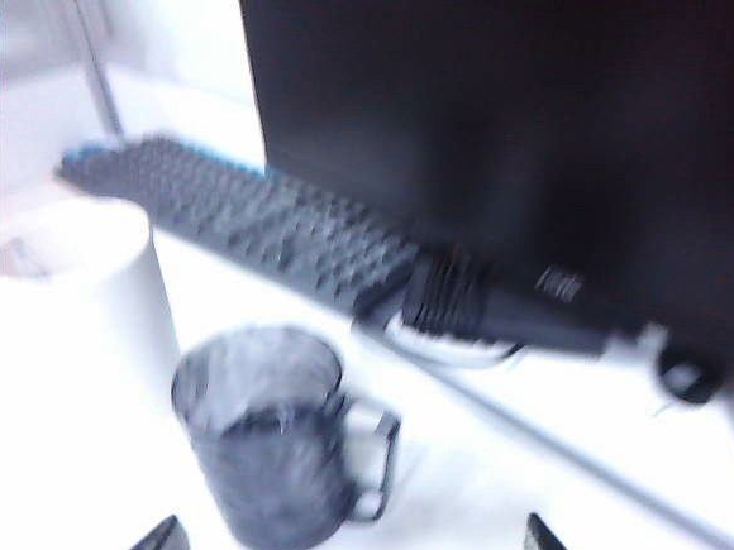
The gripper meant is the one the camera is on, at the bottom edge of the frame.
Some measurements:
(1) Does the end effector have to travel left to line up with the black cup @ column 271, row 435?
Solution: Yes
(2) How far is the black cup @ column 271, row 435 from where the picture was taken? Give it in meters.
Solution: Its depth is about 0.234 metres.
